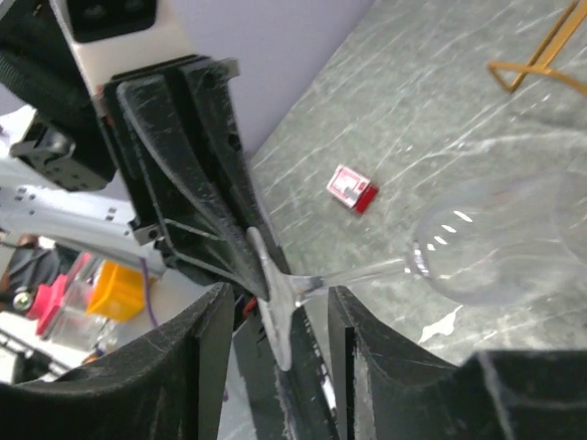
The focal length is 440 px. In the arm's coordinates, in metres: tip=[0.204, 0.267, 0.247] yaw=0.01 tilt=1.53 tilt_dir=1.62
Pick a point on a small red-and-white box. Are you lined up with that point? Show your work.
Small red-and-white box: at (350, 186)
Going straight down, the gripper lands at: (549, 421)
Offset right in the picture ≈ -0.127 m
Offset up in the picture ≈ 0.283 m
Picture right, in the arm's axes = (cos(yaw), sin(yaw)) = (cos(0.01), sin(0.01)) = (1.000, 0.010)
Picture up, in the arm's axes = (-sin(yaw), cos(yaw)) = (-0.010, 1.000)
Move = offset right × picture right + offset up × picture up = -0.127 × (1.000, 0.010) + 0.283 × (-0.010, 1.000) = (-0.130, 0.282) m
Goal = tip + move = (0.204, 0.267) + (-0.130, 0.282) = (0.074, 0.549) m
Length of the move = √((-0.130)² + 0.282²) = 0.311 m
Lined up (within 0.02 m)? 0.311 ≥ 0.02, so no
